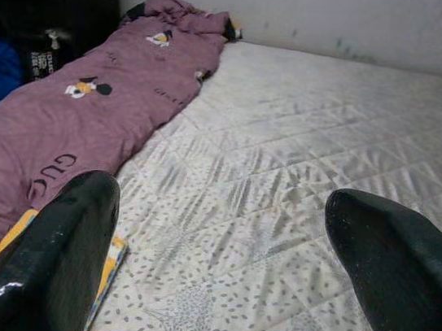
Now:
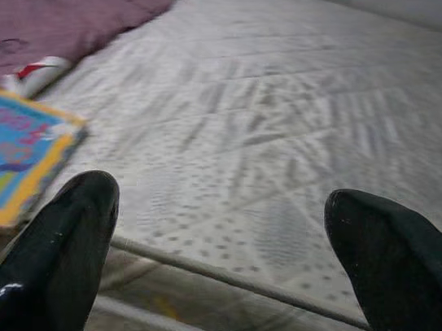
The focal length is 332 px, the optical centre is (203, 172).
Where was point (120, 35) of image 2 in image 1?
[154, 132]
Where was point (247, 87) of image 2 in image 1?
[272, 181]
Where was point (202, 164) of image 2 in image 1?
[230, 280]
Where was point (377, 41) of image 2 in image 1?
[403, 105]
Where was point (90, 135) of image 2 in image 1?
[130, 252]
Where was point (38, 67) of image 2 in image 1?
hidden
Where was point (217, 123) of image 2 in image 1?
[244, 229]
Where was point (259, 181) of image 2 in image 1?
[283, 297]
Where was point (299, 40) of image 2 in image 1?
[322, 115]
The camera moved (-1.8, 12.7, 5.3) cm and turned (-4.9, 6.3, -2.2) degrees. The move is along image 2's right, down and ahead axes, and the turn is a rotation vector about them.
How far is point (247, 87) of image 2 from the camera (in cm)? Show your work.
Same point in image 1: (272, 181)
Lens distortion: small
With the camera's turn undone = (272, 181) rotated by (4.9, -6.3, 2.2) degrees = (235, 155)
Disparity in y = 155 − 87 = 68 px
Pixels from centre = 155 − 172 = -17 px
Depth = (focal length × move down − pixels from centre × move ahead) ÷ disparity = (332 × 12.7 − (-17) × 5.3) ÷ 68 = (4216.4 − (-90.1)) ÷ 68 = 4306.5 ÷ 68 = 63.3 cm
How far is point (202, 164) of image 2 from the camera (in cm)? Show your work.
Same point in image 1: (230, 280)
Lens distortion: small
With the camera's turn undone = (230, 280) rotated by (4.9, -6.3, 2.2) degrees = (190, 249)
Disparity in y = 249 − 164 = 85 px
Pixels from centre = 249 − 172 = 77 px
Depth = (focal length × move down − pixels from centre × move ahead) ÷ disparity = (332 × 12.7 − 77 × 5.3) ÷ 85 = (4216.4 − 408.1) ÷ 85 = 3808.3 ÷ 85 = 44.8 cm
